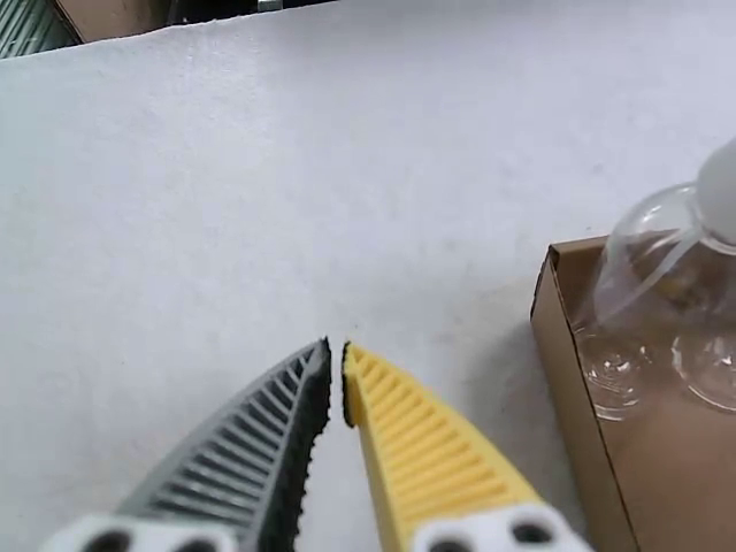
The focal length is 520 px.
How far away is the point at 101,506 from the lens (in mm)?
216

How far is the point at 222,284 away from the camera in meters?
0.269

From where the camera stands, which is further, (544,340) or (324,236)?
(324,236)

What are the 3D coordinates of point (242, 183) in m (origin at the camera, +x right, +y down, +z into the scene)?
(-0.075, -0.057, 0.313)

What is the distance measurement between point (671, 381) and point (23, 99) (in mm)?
482

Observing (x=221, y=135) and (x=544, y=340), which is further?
(x=221, y=135)

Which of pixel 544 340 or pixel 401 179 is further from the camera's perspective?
pixel 401 179

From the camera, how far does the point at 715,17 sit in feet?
1.041

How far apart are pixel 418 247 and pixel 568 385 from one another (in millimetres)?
108

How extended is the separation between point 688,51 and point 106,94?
1.305ft

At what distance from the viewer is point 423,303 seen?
0.242m

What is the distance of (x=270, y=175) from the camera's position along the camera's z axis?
313mm

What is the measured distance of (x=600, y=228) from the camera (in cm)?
25.0

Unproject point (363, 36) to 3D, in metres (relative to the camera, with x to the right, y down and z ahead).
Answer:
(-0.001, -0.175, 0.375)

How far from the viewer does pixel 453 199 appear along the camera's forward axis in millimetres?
275

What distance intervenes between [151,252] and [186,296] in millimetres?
43

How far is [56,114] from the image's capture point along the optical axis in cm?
39.4

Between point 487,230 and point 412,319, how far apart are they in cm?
6.2

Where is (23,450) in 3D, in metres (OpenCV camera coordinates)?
(-0.154, 0.077, 0.233)

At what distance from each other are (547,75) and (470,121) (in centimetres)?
5.7

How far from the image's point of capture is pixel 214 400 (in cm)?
23.5
